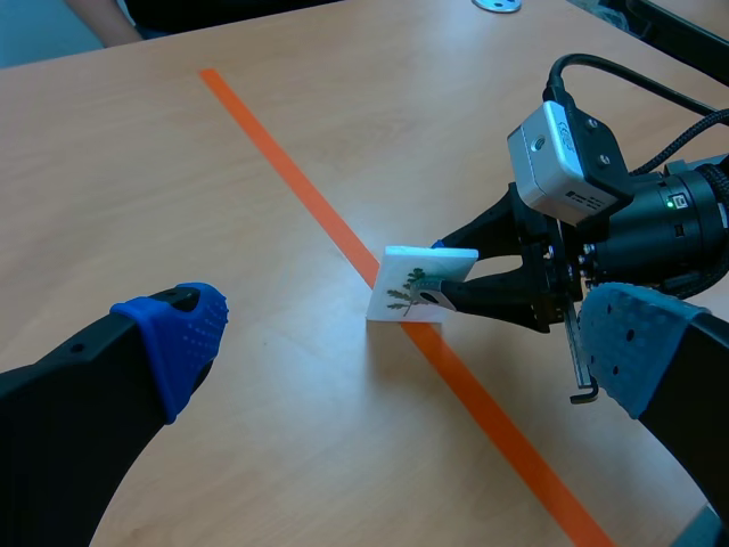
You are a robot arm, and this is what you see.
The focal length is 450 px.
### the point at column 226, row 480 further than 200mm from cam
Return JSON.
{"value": true}

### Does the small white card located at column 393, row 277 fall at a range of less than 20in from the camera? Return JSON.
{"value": true}

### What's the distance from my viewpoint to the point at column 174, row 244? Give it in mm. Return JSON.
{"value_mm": 353}

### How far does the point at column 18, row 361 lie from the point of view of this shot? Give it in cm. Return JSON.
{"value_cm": 29.1}

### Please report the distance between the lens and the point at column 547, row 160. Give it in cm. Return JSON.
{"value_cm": 18.7}

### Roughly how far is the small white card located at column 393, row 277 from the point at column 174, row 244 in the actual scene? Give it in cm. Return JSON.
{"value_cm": 18.5}

